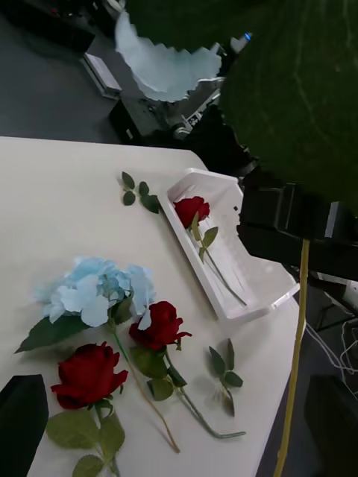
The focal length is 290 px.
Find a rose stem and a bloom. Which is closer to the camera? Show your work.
Rose stem: at (180, 391), depth ~ 48.3 cm
Bloom: at (186, 211), depth ~ 69.0 cm
Compare the depths: 48.3 < 69.0
Closer to the camera: rose stem
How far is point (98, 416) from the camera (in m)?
0.35
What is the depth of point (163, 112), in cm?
230.3
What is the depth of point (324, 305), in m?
3.29
